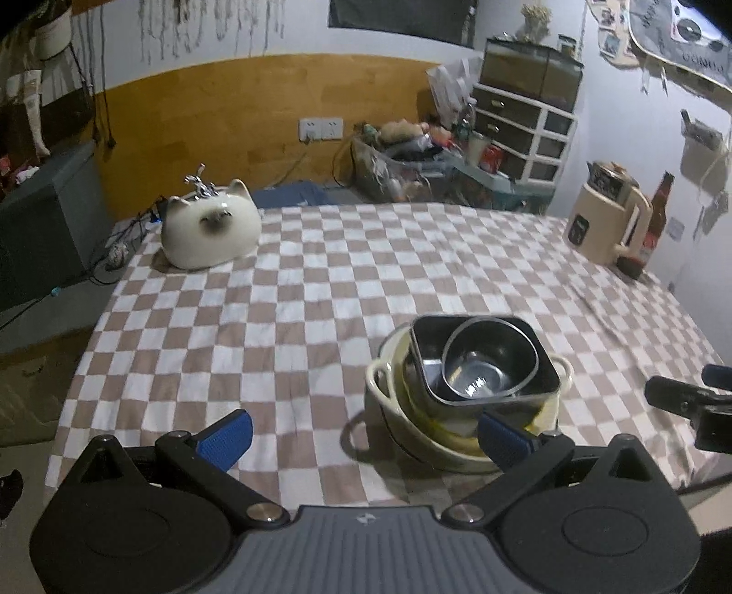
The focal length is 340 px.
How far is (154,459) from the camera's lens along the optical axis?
0.085m

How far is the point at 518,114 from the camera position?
821 mm

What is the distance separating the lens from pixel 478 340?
12.65 inches

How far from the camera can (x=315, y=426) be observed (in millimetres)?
334

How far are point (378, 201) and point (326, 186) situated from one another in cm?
24.5

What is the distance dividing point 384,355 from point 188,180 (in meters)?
0.393

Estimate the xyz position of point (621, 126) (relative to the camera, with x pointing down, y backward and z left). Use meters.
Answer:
(-0.634, -0.667, -0.779)

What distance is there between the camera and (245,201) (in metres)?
0.504

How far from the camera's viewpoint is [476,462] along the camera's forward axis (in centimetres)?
27.4

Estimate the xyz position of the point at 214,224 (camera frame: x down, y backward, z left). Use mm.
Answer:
(-170, -469, 229)

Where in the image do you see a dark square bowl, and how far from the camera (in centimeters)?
(544, 360), 29.6 centimeters

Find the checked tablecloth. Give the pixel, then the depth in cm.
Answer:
(284,292), 47.5 cm

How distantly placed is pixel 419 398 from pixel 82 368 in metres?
0.429

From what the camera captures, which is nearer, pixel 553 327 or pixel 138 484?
pixel 138 484

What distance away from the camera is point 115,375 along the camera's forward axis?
0.345 metres

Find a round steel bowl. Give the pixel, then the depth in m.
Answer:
[487,360], 0.322 m

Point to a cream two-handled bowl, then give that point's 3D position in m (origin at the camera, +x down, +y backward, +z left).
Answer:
(382, 379), at (0.042, -0.322, -0.017)

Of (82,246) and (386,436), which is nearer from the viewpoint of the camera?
(386,436)

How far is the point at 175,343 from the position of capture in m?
0.392

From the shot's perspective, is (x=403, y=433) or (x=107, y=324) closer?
(x=403, y=433)

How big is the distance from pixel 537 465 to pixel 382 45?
141.1cm
